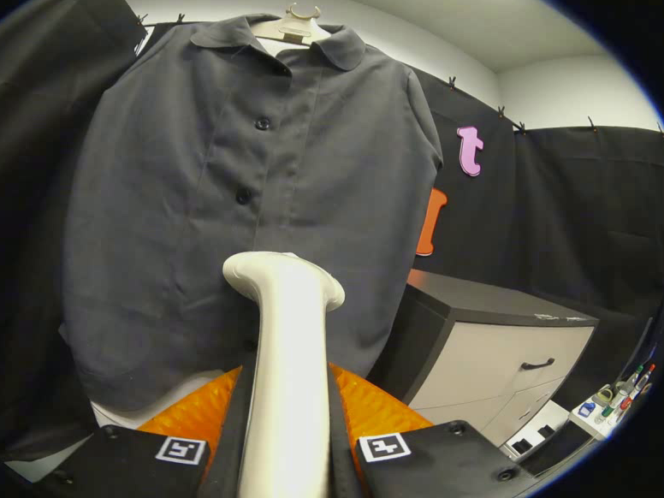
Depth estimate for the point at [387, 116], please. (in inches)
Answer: 13.2 in
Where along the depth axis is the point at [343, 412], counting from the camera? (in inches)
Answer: 3.6 in
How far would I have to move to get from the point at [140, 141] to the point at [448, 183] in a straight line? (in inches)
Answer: 46.3 in
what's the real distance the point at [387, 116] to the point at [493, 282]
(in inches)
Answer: 49.5 in
